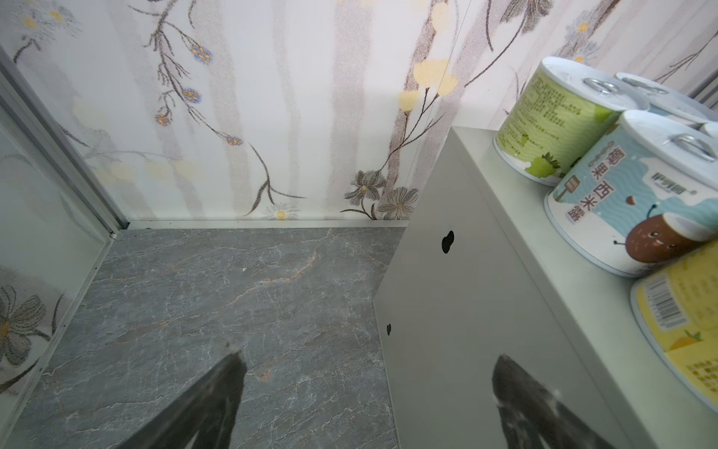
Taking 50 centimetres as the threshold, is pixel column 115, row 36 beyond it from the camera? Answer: Nope
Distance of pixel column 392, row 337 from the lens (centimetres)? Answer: Approximately 38.2 centimetres
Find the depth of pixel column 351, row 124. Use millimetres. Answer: Approximately 466 millimetres
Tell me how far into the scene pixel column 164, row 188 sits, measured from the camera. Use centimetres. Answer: Approximately 47.9 centimetres
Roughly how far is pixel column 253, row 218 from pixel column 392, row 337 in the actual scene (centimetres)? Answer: Approximately 39.7 centimetres
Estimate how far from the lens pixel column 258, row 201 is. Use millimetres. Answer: Approximately 548 millimetres
